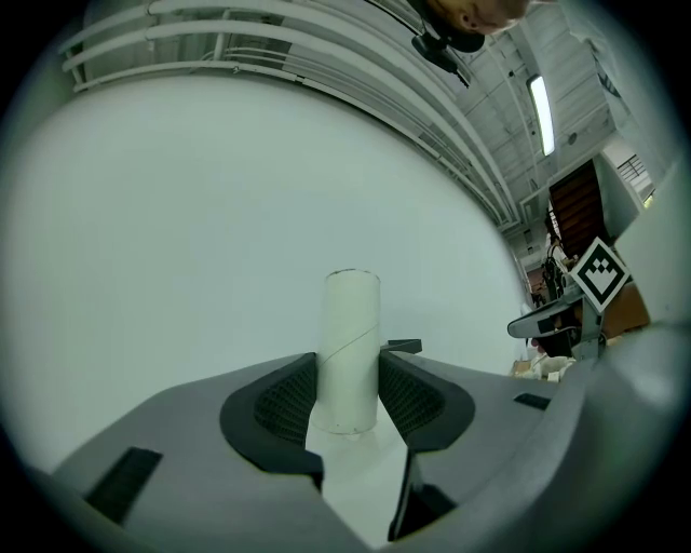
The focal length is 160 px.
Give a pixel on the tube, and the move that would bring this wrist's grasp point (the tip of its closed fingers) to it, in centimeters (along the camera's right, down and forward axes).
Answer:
(350, 335), offset (-0.6, -1.2, -0.3)

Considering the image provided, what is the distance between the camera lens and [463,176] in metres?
1.500

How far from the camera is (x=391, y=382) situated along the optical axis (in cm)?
9.4

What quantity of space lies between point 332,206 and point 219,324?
370mm

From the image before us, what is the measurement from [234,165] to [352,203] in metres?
0.342

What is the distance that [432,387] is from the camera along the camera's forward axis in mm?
61

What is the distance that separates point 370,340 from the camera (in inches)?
4.32

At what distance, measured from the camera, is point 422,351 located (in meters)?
0.392

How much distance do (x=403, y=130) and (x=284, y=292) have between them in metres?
1.529

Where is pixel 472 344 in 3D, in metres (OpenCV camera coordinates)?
(0.514, 0.285, 0.541)

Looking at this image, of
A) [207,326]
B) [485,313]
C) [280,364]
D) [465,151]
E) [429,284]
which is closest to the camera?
[280,364]

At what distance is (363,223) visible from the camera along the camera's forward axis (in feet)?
1.488

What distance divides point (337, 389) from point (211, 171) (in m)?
0.500

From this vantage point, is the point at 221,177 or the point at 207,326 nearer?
the point at 207,326

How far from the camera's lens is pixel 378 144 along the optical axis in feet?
2.616

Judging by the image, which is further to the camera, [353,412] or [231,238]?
[231,238]

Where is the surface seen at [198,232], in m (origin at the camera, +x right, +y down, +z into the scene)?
(-0.280, -0.079, 0.239)

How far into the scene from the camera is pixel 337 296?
0.116 m
